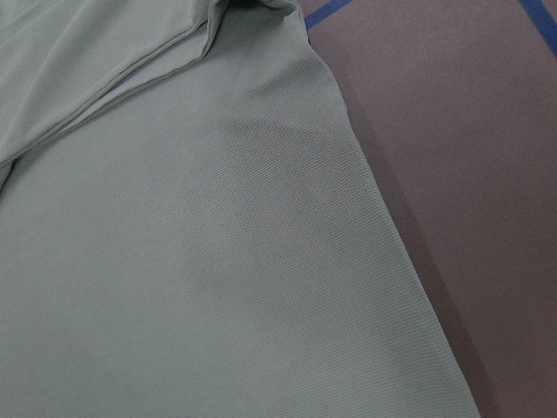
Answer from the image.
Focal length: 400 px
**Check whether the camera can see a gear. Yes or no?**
No.

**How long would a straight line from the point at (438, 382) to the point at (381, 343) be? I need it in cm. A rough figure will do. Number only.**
4

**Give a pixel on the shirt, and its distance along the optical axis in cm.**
(218, 261), 32cm

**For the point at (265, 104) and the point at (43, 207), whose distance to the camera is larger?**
point at (43, 207)

